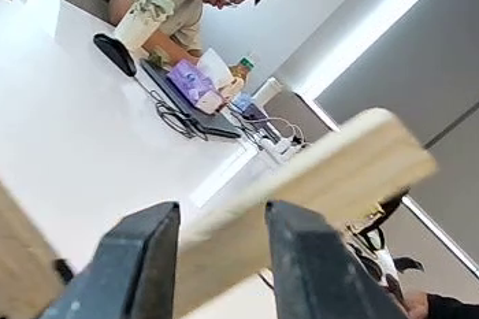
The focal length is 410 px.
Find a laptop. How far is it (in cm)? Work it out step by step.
Position in the image: (211, 123)
Edges: (147, 73), (229, 137)
Apparent span = √((229 - 147)² + (137 - 73)²) = 104 px
Physical span ≈ 26.2 cm
Depth = focal length · physical span / apparent span = 410 · 26.2 / 104 = 103.3 cm
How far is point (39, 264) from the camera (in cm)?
11.4
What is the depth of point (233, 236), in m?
0.101
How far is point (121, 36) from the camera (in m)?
0.962
